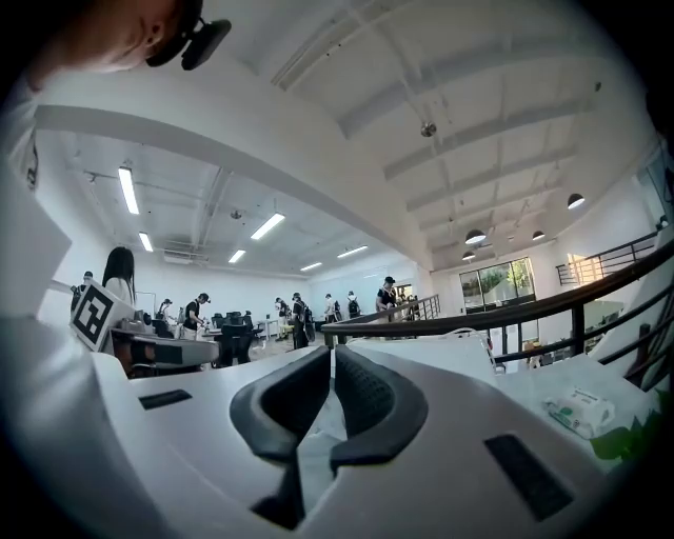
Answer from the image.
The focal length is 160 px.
Operator: ok so the spot at x=463, y=354 and the spot at x=201, y=220, which one is further away from the camera in this shot
[a] the spot at x=201, y=220 [b] the spot at x=463, y=354
Robot: a
Operator: ok so the spot at x=416, y=355 and the spot at x=373, y=146, which one is further away from the camera in this shot
[a] the spot at x=373, y=146 [b] the spot at x=416, y=355
Robot: a
Operator: ok so the spot at x=400, y=162 and the spot at x=424, y=140, which one is further away from the camera in this shot
[a] the spot at x=424, y=140 [b] the spot at x=400, y=162
Robot: b
Operator: Straight-line distance, the spot at x=400, y=162 to the spot at x=416, y=355?
[a] 369 centimeters [b] 601 centimeters
Robot: a
Operator: Could you estimate how far the spot at x=393, y=161 is from the camera?
[a] 151 centimeters [b] 79 centimeters [c] 286 centimeters
Robot: c
